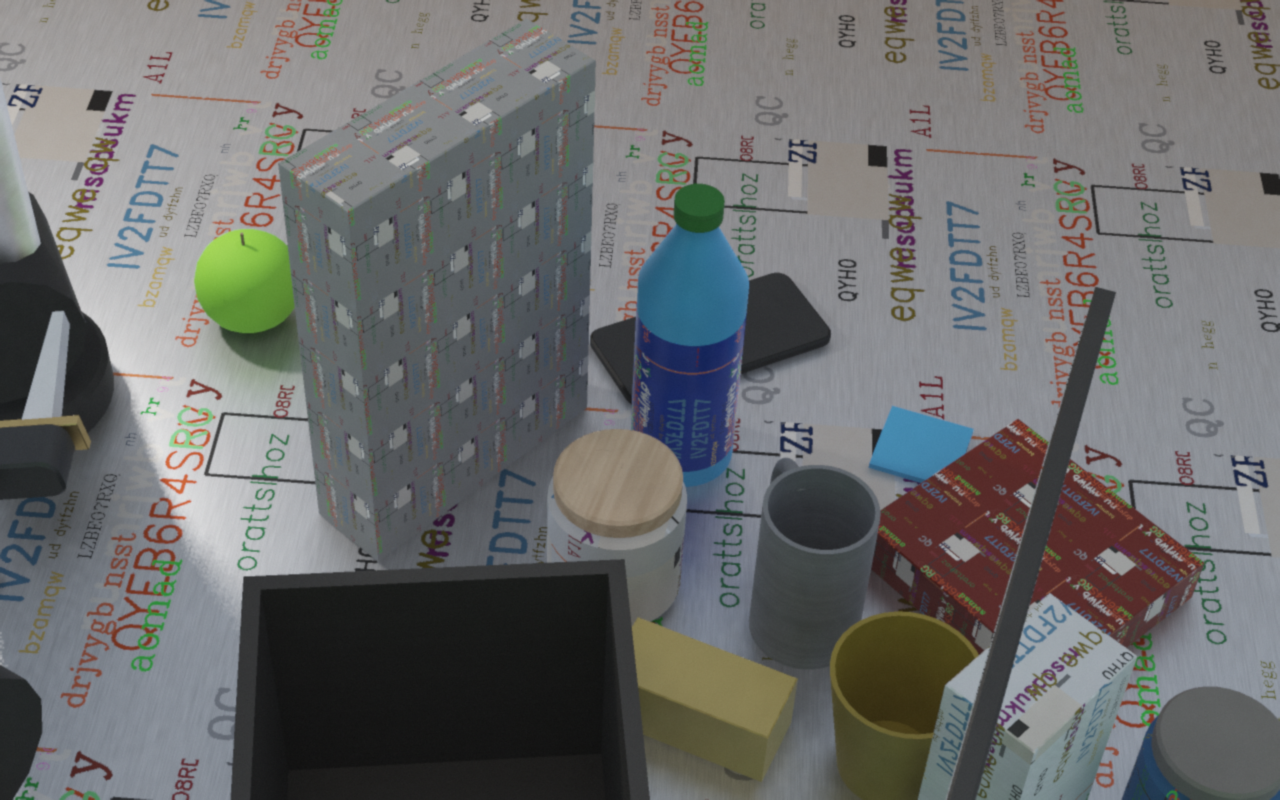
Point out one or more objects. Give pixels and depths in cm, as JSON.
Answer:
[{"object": "box", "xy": [980, 530], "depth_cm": 129.8}]

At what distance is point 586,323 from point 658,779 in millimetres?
309

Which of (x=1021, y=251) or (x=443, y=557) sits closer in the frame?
(x=443, y=557)

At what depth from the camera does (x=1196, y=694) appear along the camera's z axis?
113.0 cm

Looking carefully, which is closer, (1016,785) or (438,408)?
(1016,785)

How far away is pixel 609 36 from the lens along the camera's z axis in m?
1.701

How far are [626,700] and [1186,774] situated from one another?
1.000 ft

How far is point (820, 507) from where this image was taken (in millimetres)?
1254

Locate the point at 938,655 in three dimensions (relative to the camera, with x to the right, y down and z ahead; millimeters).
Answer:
(172, 147, 1191)

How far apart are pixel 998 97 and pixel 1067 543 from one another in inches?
19.63

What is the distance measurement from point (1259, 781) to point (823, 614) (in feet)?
0.872

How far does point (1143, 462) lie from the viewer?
1393mm

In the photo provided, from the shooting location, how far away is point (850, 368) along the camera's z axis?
1.444 m

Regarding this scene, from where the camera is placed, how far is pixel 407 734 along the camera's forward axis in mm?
1181

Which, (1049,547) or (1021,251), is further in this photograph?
(1021,251)

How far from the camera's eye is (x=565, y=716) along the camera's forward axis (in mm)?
1182

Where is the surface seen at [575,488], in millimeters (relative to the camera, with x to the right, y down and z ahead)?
(-38, 52, 1222)

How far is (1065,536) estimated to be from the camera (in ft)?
4.254
